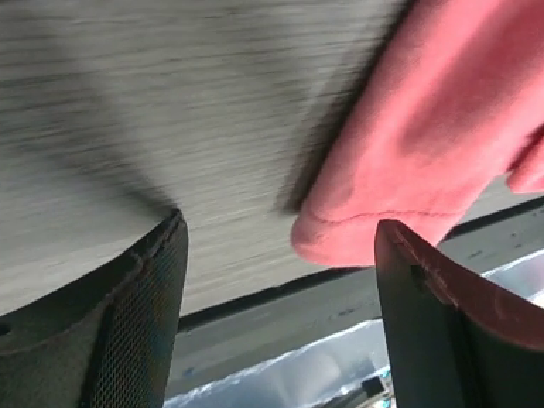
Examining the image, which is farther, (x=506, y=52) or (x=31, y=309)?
(x=506, y=52)

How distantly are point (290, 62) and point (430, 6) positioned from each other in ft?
0.101

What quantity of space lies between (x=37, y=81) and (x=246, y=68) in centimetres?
3.8

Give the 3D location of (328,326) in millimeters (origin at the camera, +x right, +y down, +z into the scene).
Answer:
(35, 75, 347)

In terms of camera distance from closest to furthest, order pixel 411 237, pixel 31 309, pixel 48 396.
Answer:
pixel 48 396, pixel 31 309, pixel 411 237

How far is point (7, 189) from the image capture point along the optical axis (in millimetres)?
111

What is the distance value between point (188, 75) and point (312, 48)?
0.026 meters

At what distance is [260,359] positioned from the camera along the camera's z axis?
34.0 centimetres

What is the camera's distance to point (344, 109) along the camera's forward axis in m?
0.137

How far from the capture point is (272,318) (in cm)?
27.8

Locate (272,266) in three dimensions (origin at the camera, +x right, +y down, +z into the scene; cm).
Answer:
(0.0, 2.4, 21.8)

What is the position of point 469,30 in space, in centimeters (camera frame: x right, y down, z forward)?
(4.4, -3.9, 11.9)

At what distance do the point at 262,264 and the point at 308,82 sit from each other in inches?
4.10

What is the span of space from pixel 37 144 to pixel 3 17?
0.031 meters

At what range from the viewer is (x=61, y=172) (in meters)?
0.112

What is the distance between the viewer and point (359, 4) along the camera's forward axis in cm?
10.4

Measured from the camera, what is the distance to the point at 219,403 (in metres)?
0.410

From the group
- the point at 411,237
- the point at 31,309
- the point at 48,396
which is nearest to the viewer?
the point at 48,396

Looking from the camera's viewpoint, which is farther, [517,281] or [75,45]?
[517,281]

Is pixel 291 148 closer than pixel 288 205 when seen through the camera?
Yes

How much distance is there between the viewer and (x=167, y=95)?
0.344 feet

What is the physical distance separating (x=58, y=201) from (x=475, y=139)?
0.114 meters

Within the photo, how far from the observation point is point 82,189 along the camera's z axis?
0.395 ft
